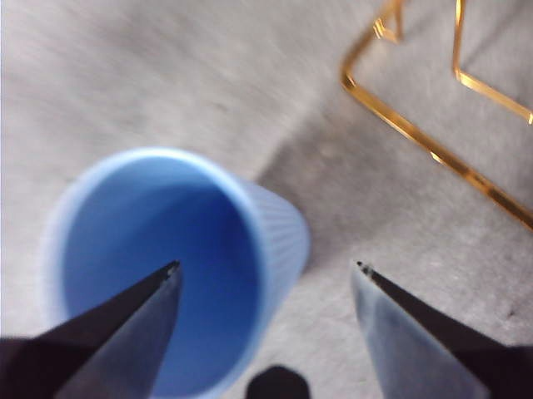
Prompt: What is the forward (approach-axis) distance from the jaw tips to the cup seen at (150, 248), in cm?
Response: 3.8cm

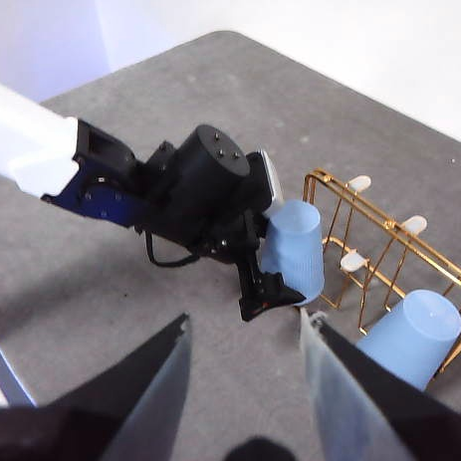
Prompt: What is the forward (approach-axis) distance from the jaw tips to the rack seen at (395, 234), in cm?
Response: 30.4cm

